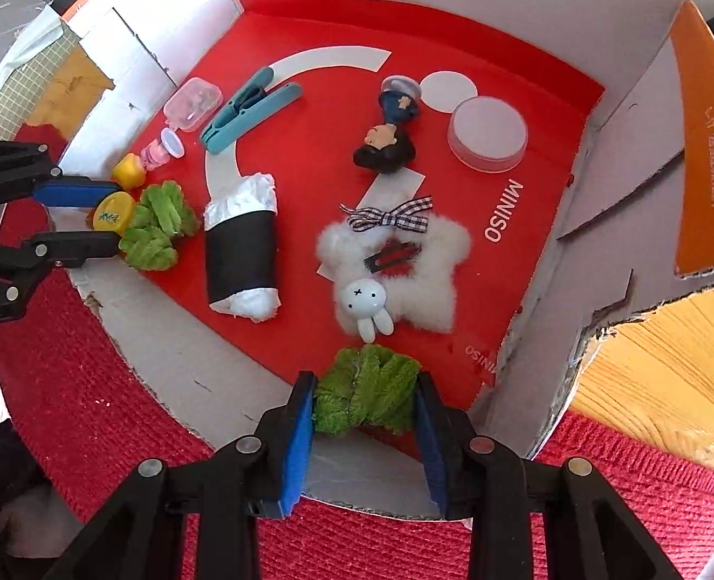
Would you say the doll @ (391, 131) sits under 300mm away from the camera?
Yes
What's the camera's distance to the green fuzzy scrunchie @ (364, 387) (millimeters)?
Roughly 106mm
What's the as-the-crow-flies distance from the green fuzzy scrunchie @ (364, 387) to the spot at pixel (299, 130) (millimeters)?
Roughly 146mm
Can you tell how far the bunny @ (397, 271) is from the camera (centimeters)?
Roughly 14.4cm
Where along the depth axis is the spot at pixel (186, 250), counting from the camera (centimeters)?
Roughly 16.9cm
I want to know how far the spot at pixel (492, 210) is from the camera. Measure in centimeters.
Roughly 14.7cm
